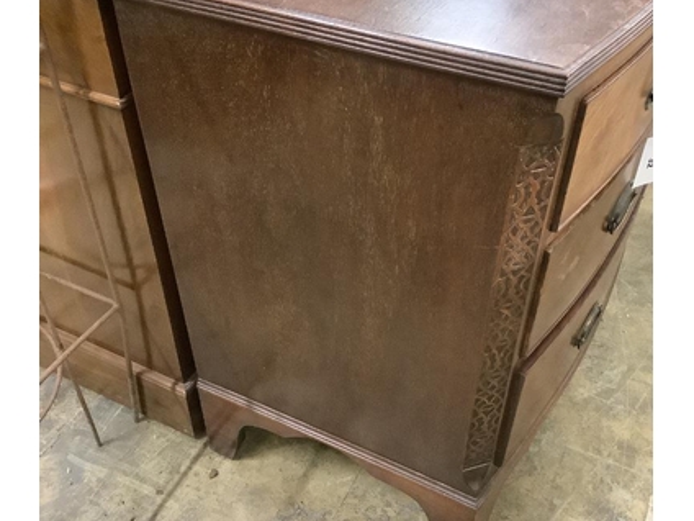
Query: Depth estimate for the metal wire frame, please.
Result: ~5.0 feet
Query: Depth estimate for the white price tag, please.
Result: ~4.5 feet
Query: Depth estimate for the drawer seen at <558, 356>, please.
Result: ~4.8 feet
